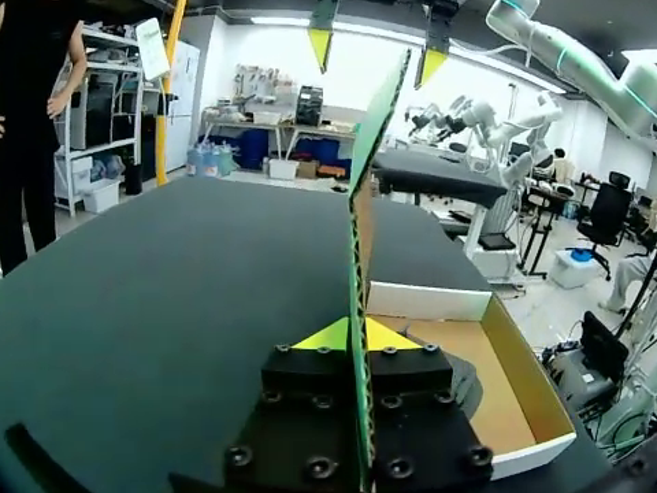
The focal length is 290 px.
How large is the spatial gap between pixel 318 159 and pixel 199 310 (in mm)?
4355

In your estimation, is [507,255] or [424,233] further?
[507,255]

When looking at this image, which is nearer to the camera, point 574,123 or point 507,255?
point 507,255

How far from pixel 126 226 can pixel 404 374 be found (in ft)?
1.64

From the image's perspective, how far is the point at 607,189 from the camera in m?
2.07

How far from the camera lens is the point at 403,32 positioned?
3.66 meters

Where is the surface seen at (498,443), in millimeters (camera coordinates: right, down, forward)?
(118, 151, 149)

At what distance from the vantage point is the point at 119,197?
2585mm

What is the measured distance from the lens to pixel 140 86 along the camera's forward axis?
257.8 centimetres

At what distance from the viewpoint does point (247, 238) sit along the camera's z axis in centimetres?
43.2

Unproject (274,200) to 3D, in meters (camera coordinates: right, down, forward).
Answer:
(-0.118, -0.098, 0.616)

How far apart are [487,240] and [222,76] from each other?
16.108ft

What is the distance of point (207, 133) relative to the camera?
4194 mm

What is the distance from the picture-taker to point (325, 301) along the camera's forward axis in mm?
312

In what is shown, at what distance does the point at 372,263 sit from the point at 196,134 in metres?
4.69

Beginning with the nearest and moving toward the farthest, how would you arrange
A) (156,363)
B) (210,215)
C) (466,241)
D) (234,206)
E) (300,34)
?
(156,363) → (210,215) → (234,206) → (466,241) → (300,34)

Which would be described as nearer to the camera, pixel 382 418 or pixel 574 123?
pixel 382 418

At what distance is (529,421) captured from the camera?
16.1 cm

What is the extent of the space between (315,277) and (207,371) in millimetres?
184

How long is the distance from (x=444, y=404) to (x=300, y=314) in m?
0.23

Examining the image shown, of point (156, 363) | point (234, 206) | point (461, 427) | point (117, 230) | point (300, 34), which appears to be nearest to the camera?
point (461, 427)

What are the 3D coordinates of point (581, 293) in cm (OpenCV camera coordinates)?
(212.8, 48.9, 175.5)

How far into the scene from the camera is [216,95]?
435.5 centimetres
